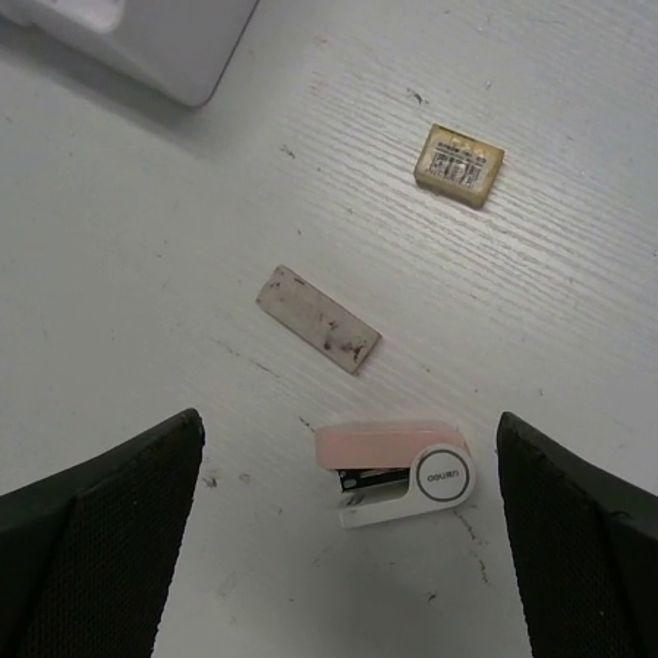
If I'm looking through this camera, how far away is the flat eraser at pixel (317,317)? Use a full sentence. The flat eraser at pixel (317,317) lies at roughly 247 mm from the camera.
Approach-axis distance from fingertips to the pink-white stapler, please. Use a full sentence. The forward distance from the fingertips along the gripper's pointing direction to the pink-white stapler is 31 mm.
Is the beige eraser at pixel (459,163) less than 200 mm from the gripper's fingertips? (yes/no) Yes.
